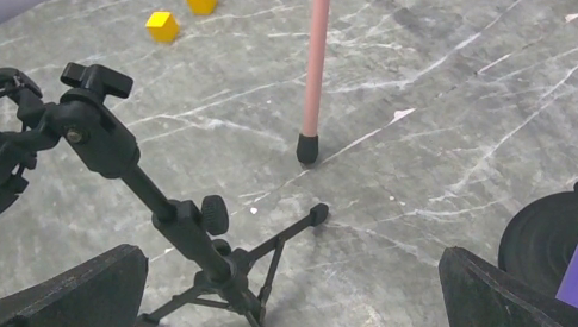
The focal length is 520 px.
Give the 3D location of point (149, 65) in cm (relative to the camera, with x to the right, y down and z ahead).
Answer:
(-16.3, -11.4, 62.1)

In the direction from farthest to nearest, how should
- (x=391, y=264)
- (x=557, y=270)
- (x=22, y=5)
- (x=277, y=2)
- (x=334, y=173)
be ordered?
(x=22, y=5) > (x=277, y=2) > (x=334, y=173) > (x=391, y=264) > (x=557, y=270)

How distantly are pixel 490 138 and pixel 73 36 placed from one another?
545 millimetres

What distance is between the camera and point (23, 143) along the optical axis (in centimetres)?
21.3

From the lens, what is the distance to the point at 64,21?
72.6 cm

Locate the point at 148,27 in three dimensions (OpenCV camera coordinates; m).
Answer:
(-0.167, -0.161, 0.632)

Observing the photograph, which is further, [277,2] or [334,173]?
[277,2]

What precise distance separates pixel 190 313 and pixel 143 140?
0.208m

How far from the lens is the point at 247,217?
460 mm

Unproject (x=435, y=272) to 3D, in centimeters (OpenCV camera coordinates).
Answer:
(11.2, 8.4, 38.5)

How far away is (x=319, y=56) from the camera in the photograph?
434 mm

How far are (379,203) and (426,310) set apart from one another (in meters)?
0.100

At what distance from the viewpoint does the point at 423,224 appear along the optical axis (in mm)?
411

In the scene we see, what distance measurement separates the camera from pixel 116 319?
0.429ft

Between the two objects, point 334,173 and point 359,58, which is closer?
point 334,173

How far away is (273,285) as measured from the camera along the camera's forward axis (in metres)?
0.414

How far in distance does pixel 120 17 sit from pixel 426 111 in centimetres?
43.3

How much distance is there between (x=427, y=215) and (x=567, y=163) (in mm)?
121

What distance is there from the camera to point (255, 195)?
0.472 metres

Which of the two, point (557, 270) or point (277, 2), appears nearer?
point (557, 270)

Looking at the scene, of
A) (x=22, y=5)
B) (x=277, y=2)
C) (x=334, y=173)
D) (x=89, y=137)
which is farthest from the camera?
(x=22, y=5)

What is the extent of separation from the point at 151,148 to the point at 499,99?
343 millimetres

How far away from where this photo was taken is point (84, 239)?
49.5cm
